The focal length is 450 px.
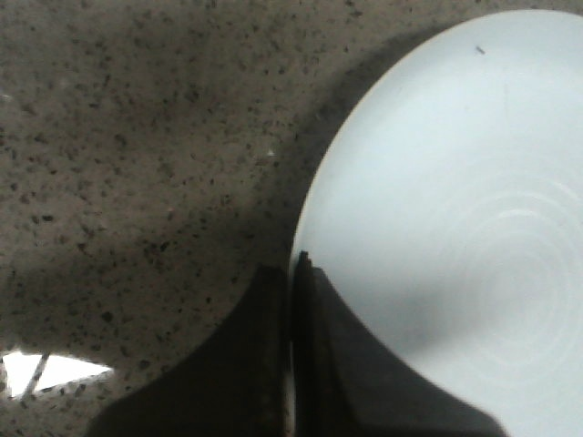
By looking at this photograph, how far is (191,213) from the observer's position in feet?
0.453

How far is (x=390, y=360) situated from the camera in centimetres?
7.7

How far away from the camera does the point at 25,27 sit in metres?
0.130

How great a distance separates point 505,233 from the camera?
0.538 ft

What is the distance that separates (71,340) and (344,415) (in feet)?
0.325

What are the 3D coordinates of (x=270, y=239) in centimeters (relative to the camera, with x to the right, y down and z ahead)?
(-0.7, 1.3, 14.3)

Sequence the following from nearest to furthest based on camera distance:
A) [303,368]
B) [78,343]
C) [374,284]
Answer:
1. [303,368]
2. [78,343]
3. [374,284]

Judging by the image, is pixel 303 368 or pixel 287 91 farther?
pixel 287 91

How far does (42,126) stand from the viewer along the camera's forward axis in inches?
5.12

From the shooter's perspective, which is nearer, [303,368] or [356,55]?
[303,368]

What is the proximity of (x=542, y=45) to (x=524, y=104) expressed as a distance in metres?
0.021

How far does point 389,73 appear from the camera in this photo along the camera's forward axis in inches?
5.71

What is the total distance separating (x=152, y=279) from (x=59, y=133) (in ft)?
0.166

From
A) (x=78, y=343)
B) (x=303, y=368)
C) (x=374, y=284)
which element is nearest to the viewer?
(x=303, y=368)

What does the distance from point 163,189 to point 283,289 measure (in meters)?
0.053

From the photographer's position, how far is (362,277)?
0.149 metres

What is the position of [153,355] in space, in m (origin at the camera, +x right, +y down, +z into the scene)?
(-0.041, 0.047, 0.134)

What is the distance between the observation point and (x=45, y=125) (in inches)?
5.12

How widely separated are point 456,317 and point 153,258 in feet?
0.346

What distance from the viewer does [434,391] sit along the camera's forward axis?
0.221 ft

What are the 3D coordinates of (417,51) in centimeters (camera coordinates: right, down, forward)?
(4.1, -4.8, 14.6)

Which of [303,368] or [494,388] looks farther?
[494,388]

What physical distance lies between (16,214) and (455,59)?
14.5 centimetres
